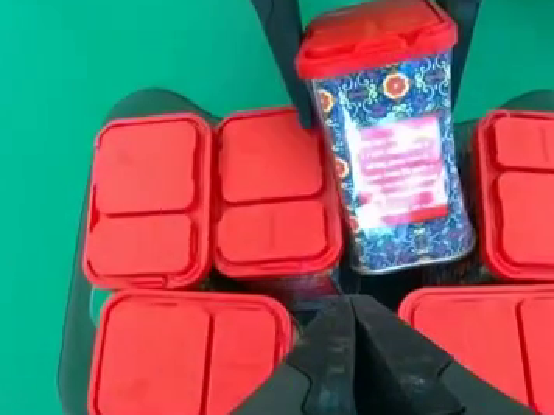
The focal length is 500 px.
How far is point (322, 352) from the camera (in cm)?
7.6
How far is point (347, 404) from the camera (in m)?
0.06
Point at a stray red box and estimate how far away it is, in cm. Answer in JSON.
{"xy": [514, 330], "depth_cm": 16.8}
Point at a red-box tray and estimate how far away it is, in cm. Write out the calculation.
Location: (147, 251)
Endpoints: (146, 287), (149, 117)
Size in the image = sqrt((149 - 146)^2 + (287 - 117)^2) = 170 px
Physical size ≈ 6.4 cm
Depth = focal length * physical size / size in the image = 500 * 6.4 / 170 = 18.8 cm
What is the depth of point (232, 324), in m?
0.17
